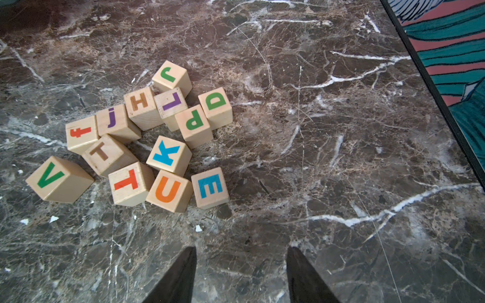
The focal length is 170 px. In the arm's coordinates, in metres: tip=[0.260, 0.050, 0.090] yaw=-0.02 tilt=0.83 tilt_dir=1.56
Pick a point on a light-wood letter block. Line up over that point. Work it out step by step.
Light-wood letter block: pixel (59, 181)
Where the gripper would land: (241, 240)
Offset right in the image ≈ -0.169 m
Offset up in the image ≈ 0.048 m
Image right, in the arm's axes = (cos(yaw), sin(yaw)) = (cos(-0.02), sin(-0.02)) = (1.000, -0.020)
Image up, in the arm's axes = (-sin(yaw), cos(yaw)) = (0.020, 1.000)
Move = offset right * image right + offset up * image up = -0.169 * (1.000, -0.020) + 0.048 * (0.020, 1.000) = (-0.168, 0.051) m
Goal = tip + move = (0.260, 0.050) + (-0.168, 0.051) = (0.092, 0.101) m
Length of the move = sqrt((-0.168)^2 + 0.051^2) = 0.176 m
Already lined up (within 0.02 m)? 0.176 >= 0.02, so no
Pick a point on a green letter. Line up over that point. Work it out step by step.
Green letter: pixel (216, 95)
Where the gripper would land: (241, 240)
Offset right in the image ≈ -0.029 m
Offset up in the image ≈ 0.139 m
Image right, in the arm's axes = (cos(yaw), sin(yaw)) = (cos(-0.02), sin(-0.02)) = (1.000, -0.020)
Image up, in the arm's axes = (-sin(yaw), cos(yaw)) = (0.020, 1.000)
Move = offset right * image right + offset up * image up = -0.029 * (1.000, -0.020) + 0.139 * (0.020, 1.000) = (-0.026, 0.140) m
Goal = tip + move = (0.260, 0.050) + (-0.026, 0.140) = (0.234, 0.190) m
Length of the move = sqrt((-0.026)^2 + 0.140^2) = 0.142 m
Already lined up (within 0.02 m)? 0.142 >= 0.02, so no
